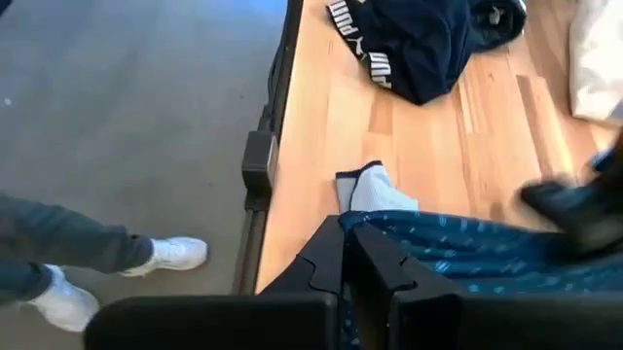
distance camera to the spot at pixel <221, 188> (meters): 1.2
the spot at pixel <406, 76>/the spot at pixel <258, 101> closer to camera: spot at pixel <406, 76>
distant one of the spot at pixel <162, 216>, the spot at pixel <194, 113>: spot at pixel <194, 113>
the spot at pixel <150, 71> depth estimate (meters): 1.5
depth of the spot at pixel <277, 260> (meters): 0.3
